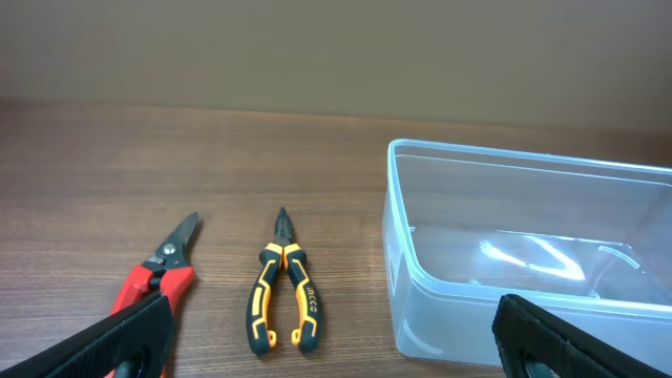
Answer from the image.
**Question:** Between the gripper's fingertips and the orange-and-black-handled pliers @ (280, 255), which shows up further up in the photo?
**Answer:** The orange-and-black-handled pliers @ (280, 255).

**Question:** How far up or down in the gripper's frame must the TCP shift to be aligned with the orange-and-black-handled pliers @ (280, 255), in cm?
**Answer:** Down by 11.5cm.

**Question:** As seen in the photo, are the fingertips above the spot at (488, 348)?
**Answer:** Yes.

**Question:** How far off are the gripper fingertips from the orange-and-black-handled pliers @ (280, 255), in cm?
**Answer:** 21.7cm.

